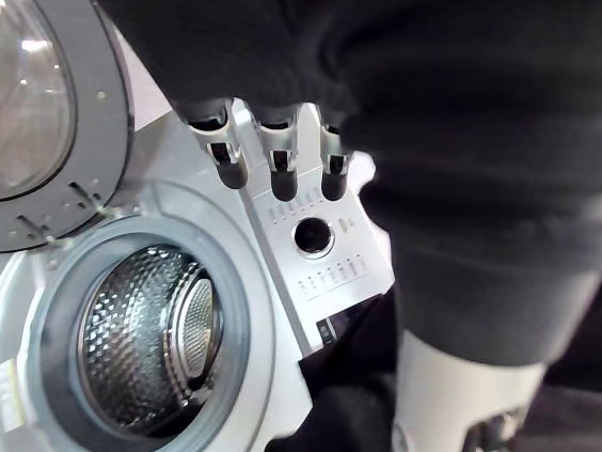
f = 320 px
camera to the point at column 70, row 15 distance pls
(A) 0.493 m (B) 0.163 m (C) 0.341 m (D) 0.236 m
(C) 0.341 m

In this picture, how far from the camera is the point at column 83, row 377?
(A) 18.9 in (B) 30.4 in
(A) 18.9 in

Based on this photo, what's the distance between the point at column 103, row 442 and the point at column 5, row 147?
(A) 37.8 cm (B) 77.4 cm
(A) 37.8 cm

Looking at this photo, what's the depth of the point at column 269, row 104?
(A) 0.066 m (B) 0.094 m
(B) 0.094 m

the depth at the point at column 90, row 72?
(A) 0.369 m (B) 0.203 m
(A) 0.369 m

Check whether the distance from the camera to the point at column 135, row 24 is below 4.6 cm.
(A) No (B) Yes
(A) No

